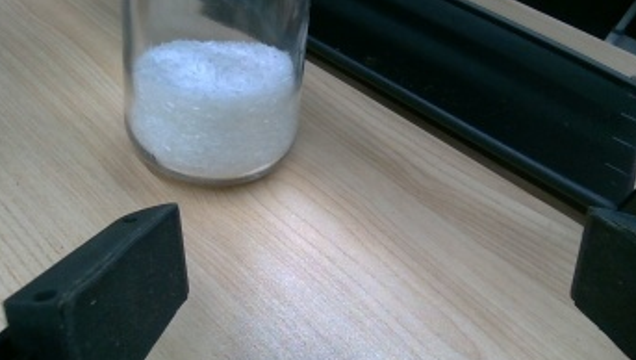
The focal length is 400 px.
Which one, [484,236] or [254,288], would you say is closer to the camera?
[254,288]

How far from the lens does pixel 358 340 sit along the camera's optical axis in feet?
0.605

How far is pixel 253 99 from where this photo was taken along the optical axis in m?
0.208

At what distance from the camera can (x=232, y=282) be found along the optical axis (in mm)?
194

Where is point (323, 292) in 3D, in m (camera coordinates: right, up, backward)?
(0.003, -0.056, -0.199)

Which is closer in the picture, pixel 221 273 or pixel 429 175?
pixel 221 273

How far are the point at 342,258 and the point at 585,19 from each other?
1995 mm

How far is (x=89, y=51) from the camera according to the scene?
0.306m

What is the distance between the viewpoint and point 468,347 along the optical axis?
0.190m

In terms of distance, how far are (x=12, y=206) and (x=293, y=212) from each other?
138 mm

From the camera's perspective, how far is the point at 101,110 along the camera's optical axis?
263 mm

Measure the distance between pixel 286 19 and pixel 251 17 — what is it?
1.9cm

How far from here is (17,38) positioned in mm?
301

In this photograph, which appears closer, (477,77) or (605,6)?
(477,77)

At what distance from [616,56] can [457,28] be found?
0.702 ft

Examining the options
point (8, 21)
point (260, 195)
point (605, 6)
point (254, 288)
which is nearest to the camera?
point (254, 288)

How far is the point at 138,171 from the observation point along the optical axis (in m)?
0.233

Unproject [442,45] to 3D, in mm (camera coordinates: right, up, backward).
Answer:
(118, 128, -379)

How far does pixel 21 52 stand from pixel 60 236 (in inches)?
6.65

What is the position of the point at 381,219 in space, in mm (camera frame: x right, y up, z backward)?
(38, -24, -239)

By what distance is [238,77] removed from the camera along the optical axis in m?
0.198

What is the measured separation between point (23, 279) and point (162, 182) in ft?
0.252

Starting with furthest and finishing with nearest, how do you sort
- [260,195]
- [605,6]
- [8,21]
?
1. [605,6]
2. [8,21]
3. [260,195]
